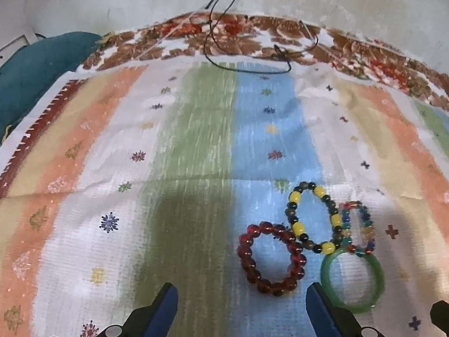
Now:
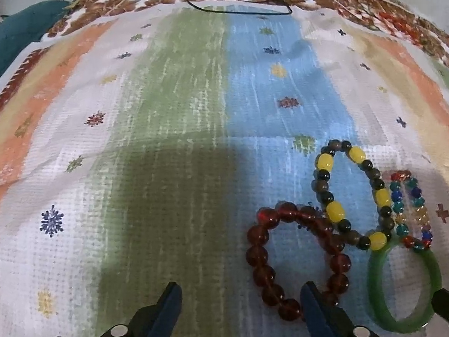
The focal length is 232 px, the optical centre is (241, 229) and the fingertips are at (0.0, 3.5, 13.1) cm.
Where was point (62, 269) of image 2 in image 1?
[115, 253]
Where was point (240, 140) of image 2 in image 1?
[240, 181]
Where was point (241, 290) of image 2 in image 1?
[234, 273]
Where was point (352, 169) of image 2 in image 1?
[315, 201]
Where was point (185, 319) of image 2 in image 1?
[197, 287]
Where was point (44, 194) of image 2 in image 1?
[102, 203]
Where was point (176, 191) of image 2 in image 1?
[197, 211]
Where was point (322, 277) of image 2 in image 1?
[288, 269]
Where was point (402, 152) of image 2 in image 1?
[358, 188]
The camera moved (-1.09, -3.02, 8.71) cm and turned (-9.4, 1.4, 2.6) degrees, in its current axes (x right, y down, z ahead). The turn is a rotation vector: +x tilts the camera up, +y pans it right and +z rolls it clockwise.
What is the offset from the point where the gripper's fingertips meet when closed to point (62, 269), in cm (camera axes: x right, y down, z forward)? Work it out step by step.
Match in image 1: (115, 253)
Lens distortion: too large to triangulate
Depth by eye ≈ 12.2 cm
Right of the camera ≈ -12.3 cm
Down from the camera ≈ 2.7 cm
From the fingertips = (right, down, depth) − fingertips = (-12.3, 2.7, 12.2) − (0.0, 3.5, 13.1) = (-12.3, -0.8, -0.9) cm
Between the fingers? no
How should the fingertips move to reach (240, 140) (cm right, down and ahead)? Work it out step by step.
Match in image 1: (240, 181)
Lens distortion: small
Corrected for the turn = (240, 181) rotated by (9.4, -1.4, -2.6) degrees = (231, 140)
Shift in x = 231 − 240 = -9 px, too small to triangulate
Depth by eye ≈ 16.4 cm
Right of the camera ≈ 0.0 cm
Down from the camera ≈ -6.6 cm
From the fingertips = (right, down, depth) − fingertips = (0.0, -6.6, 16.4) − (0.0, 3.5, 13.1) = (0.0, -10.1, 3.3) cm
Between the fingers? no
